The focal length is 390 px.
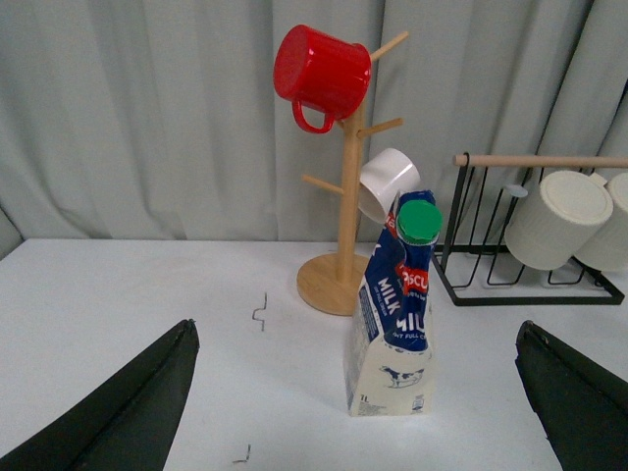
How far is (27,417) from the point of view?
0.358 meters

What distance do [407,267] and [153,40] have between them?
0.376 m

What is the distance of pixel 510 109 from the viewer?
19.37 inches

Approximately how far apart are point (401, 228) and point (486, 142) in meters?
0.337

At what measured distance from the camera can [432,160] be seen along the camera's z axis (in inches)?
20.91

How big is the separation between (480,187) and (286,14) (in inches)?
13.01

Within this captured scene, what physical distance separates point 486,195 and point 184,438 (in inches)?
18.63

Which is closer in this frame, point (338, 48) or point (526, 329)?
point (526, 329)

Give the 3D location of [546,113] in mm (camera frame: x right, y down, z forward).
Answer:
(304, -168, 508)

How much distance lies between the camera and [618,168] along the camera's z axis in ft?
1.556

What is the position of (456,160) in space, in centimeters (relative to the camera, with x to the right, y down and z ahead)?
(17.0, -9.6, 46.4)

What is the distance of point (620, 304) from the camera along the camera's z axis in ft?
1.683

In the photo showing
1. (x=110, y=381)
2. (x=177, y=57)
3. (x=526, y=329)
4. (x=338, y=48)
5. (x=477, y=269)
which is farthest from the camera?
(x=477, y=269)

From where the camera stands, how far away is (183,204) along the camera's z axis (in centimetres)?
57.0

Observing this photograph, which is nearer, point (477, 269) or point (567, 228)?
point (567, 228)

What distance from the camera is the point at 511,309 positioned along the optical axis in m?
0.500

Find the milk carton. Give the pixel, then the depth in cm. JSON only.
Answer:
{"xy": [397, 314], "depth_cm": 30.0}

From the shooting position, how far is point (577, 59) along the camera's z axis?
1.502 ft
